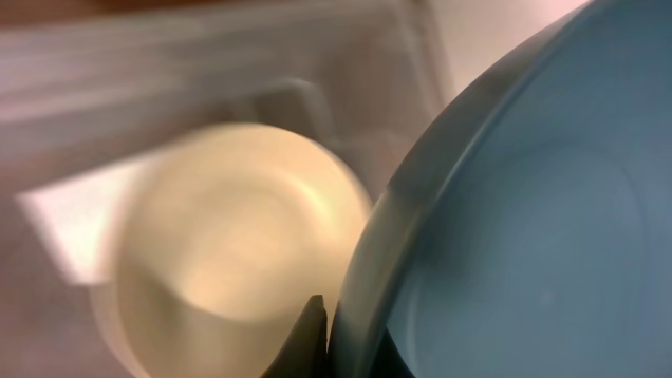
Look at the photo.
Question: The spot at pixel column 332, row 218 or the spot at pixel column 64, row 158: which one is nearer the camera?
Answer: the spot at pixel column 64, row 158

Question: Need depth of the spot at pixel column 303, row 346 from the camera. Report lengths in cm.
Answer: 6.5 centimetres

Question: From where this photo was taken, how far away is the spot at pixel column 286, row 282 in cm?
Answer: 29.8 centimetres

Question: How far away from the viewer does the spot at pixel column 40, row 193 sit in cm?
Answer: 22.9 centimetres

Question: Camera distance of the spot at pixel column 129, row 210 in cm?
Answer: 25.0 centimetres

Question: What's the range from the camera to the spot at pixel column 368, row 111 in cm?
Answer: 38.4 centimetres

